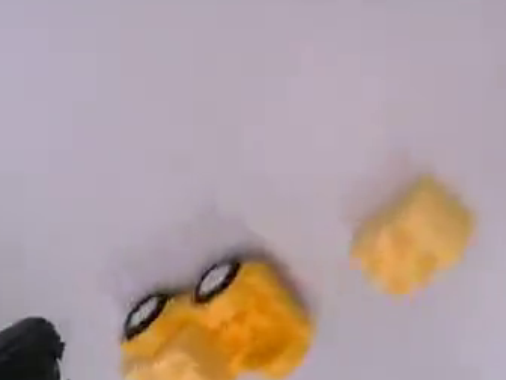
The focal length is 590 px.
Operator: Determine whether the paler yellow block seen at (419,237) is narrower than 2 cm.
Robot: no
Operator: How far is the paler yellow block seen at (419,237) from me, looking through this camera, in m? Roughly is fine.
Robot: 0.26
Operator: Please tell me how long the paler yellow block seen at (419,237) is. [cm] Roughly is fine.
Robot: 5
